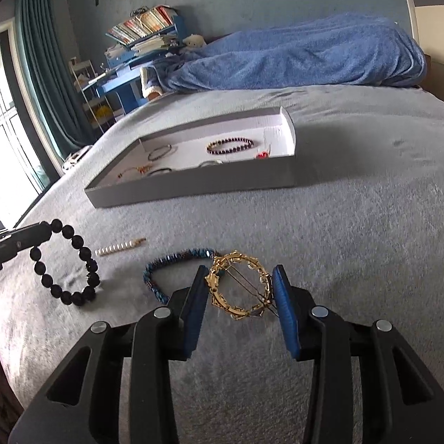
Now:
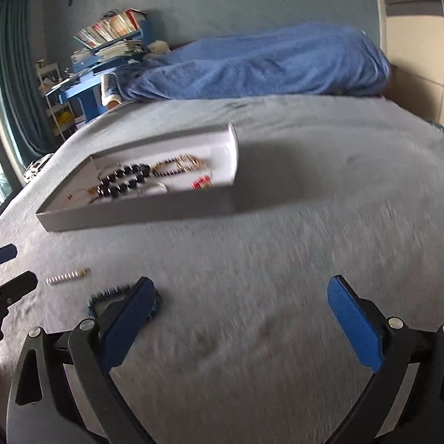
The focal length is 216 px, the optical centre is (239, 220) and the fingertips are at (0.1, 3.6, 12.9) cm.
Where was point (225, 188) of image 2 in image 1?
[286, 159]
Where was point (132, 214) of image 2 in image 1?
[189, 186]
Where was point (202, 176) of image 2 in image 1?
[259, 153]
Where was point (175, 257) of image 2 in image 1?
[238, 224]
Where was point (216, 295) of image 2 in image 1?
[284, 258]
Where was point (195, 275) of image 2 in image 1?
[261, 240]
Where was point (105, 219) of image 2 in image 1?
[160, 192]
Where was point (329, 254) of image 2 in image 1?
[387, 223]
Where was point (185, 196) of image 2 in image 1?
[247, 166]
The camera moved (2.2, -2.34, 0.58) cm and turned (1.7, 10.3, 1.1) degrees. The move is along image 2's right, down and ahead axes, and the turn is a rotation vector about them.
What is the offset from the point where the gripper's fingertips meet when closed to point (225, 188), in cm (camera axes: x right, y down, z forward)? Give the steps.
Same point in image 1: (286, 159)
Lens distortion: too large to triangulate
Depth by eye: about 19.7 cm
Right of the camera = (x - centre x) * depth / focal length = (225 - 239) * 19.7 / 216 = -1.3 cm
Down from the camera = (y - centre y) * depth / focal length = (188 - 220) * 19.7 / 216 = -2.9 cm
Offset = (right, down, depth) - fingertips = (-1.3, -2.9, 19.7) - (0.1, 3.6, 12.9) = (-1.4, -6.5, 6.8) cm
Is that point where the fingertips would close? no
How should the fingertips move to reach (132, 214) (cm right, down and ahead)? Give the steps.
Same point in image 1: (189, 186)
Lens distortion: large, but it has little effect on this depth
With the camera's turn undone = (189, 186) rotated by (-1.7, -10.3, -1.1) degrees = (146, 192)
Disparity in y = 192 - 214 = -22 px
Pixels from centre = 192 - 220 = -28 px
Depth = (focal length * move down - pixels from centre * move ahead) / disparity = (216 * (-2.34) - (-28) * 0.58) / (-22) = (-505.44 - (-16.24)) / (-22) = -489.2 / (-22) = 22.2 cm
Right of the camera: about -12.0 cm
Down from the camera: about -0.6 cm
Offset = (right, down, depth) - fingertips = (-12.0, -0.6, 22.2) - (0.1, 3.6, 12.9) = (-12.1, -4.2, 9.3) cm
Is that point where the fingertips would close? no
